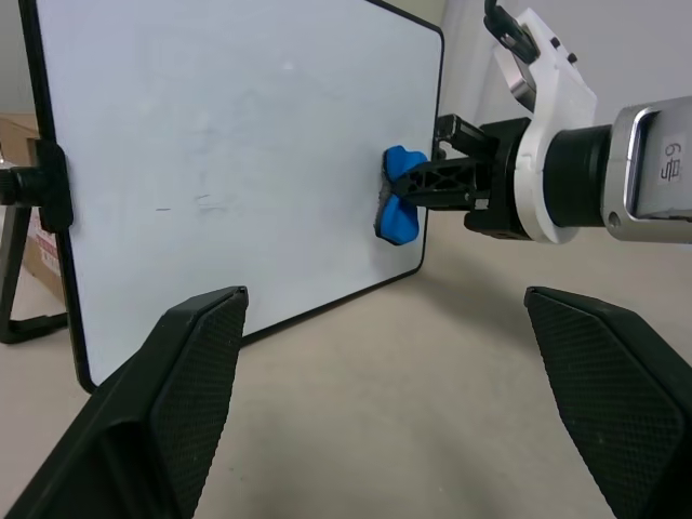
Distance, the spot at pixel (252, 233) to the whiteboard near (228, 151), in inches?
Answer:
1.6in
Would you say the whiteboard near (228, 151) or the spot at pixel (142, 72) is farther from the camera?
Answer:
the whiteboard near (228, 151)
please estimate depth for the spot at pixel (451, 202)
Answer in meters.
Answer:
0.248m
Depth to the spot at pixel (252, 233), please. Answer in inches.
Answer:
8.3in
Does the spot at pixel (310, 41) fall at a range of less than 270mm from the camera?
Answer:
yes
